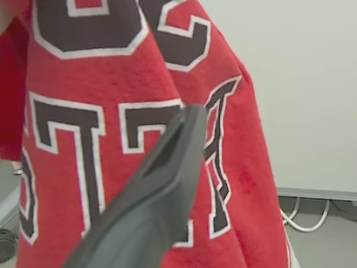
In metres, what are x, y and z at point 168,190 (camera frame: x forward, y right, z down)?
(0.084, -0.001, 0.010)

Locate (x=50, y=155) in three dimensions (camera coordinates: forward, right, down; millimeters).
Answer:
(152, -40, 6)

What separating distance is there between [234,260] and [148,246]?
109mm

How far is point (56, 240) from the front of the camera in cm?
15.5

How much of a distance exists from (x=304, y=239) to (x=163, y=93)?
0.73 m

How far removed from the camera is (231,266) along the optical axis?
0.586 feet

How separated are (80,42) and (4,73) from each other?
0.107ft

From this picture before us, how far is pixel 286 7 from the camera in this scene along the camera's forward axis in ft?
2.05

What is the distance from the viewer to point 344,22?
59.7 cm

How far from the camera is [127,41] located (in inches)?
5.58

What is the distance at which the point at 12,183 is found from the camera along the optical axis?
3.835 ft

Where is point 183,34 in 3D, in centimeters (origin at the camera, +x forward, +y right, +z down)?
(16.5, 0.1, -3.8)

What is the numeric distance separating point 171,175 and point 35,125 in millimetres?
80

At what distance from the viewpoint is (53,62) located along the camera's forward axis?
0.14 m

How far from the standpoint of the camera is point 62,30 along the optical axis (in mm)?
142

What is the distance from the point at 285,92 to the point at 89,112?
0.59m

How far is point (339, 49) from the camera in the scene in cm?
62.3
